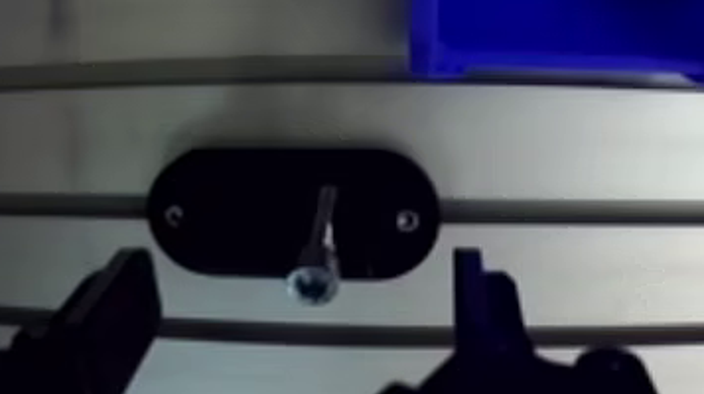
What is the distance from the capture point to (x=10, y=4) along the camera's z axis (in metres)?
0.259

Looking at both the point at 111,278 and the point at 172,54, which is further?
the point at 172,54

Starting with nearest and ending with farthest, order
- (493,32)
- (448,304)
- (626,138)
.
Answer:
(493,32) < (626,138) < (448,304)

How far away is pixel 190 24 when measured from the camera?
0.836 ft

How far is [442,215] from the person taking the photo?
0.890ft

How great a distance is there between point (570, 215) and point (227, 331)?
0.139 m

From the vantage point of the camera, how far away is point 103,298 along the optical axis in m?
0.151

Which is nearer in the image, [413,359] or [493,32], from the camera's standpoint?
[493,32]

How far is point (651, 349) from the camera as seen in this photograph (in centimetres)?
27.4

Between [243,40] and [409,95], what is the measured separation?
0.197ft

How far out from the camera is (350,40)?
0.251 meters

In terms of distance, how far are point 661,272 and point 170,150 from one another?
0.609 ft

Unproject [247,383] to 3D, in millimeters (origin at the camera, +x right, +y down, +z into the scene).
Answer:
(-42, 74, 294)

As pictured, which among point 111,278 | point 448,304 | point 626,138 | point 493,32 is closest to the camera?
point 111,278

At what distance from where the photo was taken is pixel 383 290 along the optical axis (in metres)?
0.276

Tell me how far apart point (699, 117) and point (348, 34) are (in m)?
0.126

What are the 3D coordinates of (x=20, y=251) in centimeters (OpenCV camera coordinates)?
(-13.7, 2.2, 28.9)

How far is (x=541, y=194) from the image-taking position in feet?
0.851

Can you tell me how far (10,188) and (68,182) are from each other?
28mm

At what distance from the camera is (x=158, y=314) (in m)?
0.180

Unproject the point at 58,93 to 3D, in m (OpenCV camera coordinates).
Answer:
(-0.111, -0.038, 0.267)

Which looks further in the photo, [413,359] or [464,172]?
[413,359]

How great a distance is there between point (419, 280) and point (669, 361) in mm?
105
